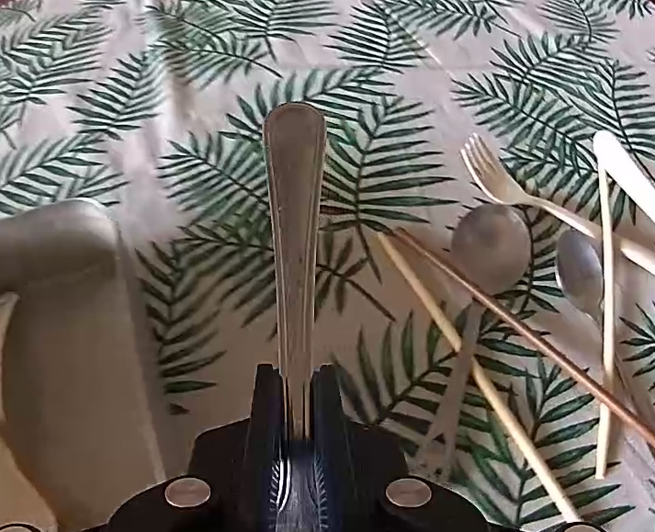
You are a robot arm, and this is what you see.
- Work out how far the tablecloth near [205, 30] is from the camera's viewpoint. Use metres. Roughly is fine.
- Its depth is about 0.45 metres.
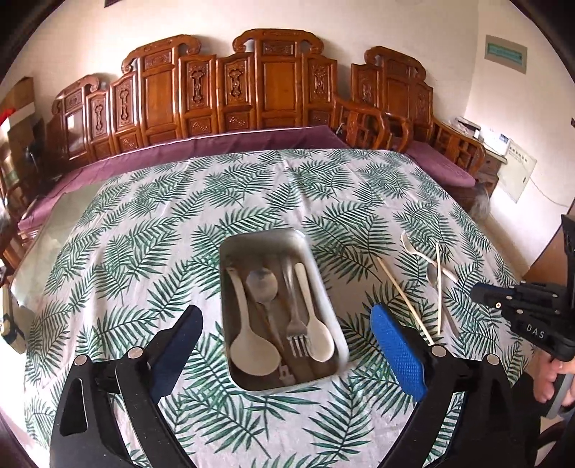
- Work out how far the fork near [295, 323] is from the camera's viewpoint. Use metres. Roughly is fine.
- Its depth is about 0.27 metres.
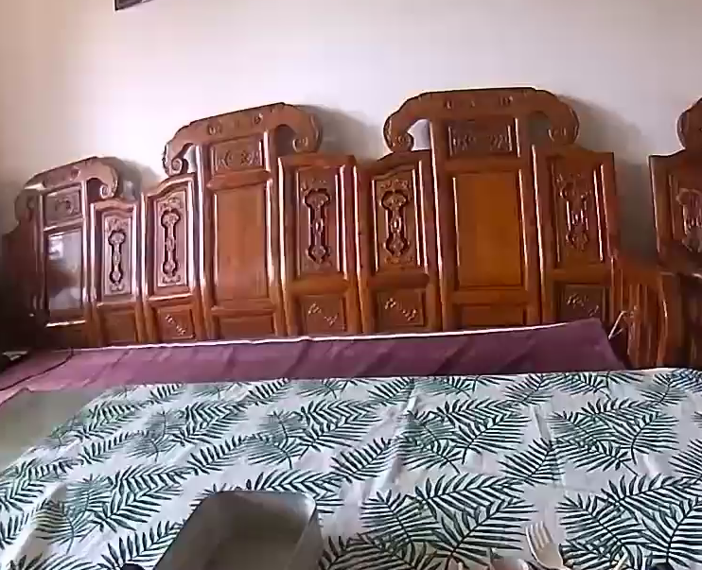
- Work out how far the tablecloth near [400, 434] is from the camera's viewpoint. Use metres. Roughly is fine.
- Its depth is about 0.75 metres.
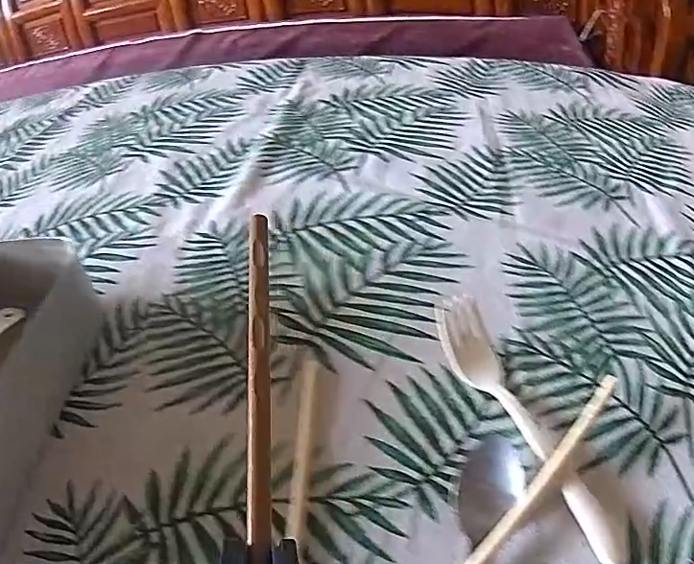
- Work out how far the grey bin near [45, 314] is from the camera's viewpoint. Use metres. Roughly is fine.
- Its depth is about 0.27 metres.
